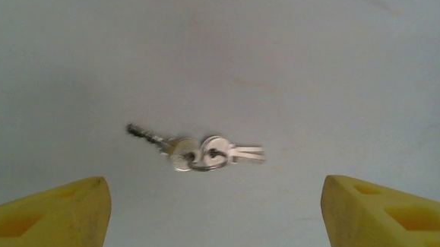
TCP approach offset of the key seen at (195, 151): 0.053 metres
